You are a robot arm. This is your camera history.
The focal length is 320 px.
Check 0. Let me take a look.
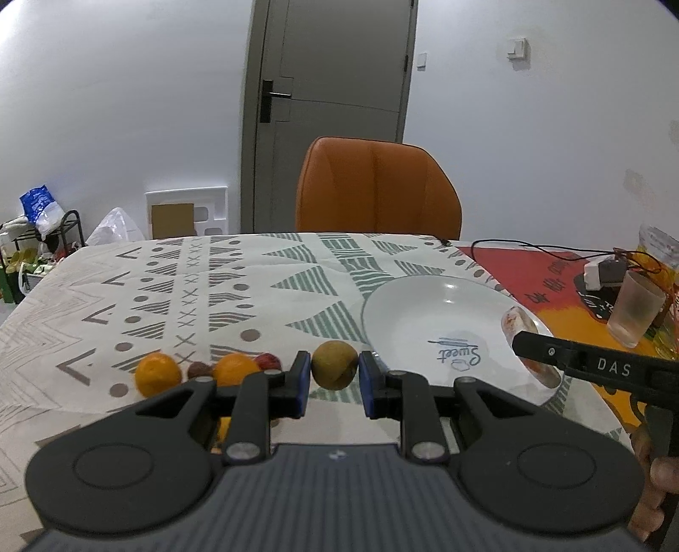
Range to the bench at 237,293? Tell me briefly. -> 0.357 m from the camera.
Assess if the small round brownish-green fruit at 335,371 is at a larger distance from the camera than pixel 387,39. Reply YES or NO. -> NO
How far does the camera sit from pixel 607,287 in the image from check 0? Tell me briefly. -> 0.508 m, roughly.
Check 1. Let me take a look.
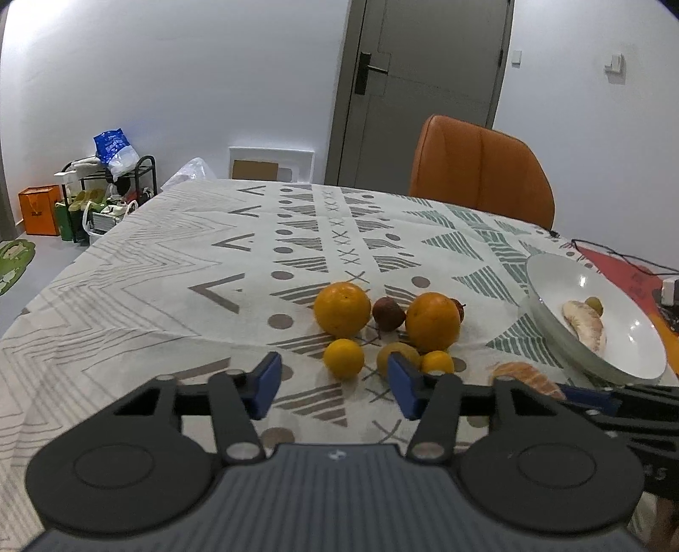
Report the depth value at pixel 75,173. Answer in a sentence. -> It's roughly 1.296 m from the lens.
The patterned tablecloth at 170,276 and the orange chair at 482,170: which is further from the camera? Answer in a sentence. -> The orange chair, it's more distant.
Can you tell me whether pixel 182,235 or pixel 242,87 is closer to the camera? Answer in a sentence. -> It's pixel 182,235.
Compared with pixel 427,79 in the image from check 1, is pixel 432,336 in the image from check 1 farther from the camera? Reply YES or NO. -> NO
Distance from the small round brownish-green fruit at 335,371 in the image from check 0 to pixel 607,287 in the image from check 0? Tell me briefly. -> ~0.707 m
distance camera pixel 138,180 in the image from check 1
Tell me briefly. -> Somewhere near 1.396 m.
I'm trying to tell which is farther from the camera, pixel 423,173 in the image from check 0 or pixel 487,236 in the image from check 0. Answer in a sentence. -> Pixel 487,236 in the image from check 0 is the farther one.
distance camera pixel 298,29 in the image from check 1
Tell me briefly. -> Depth: 1.208 m.
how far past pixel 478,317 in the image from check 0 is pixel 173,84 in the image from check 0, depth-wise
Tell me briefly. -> 0.877 m behind.
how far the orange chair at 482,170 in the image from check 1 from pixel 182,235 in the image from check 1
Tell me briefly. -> Roughly 0.768 m.
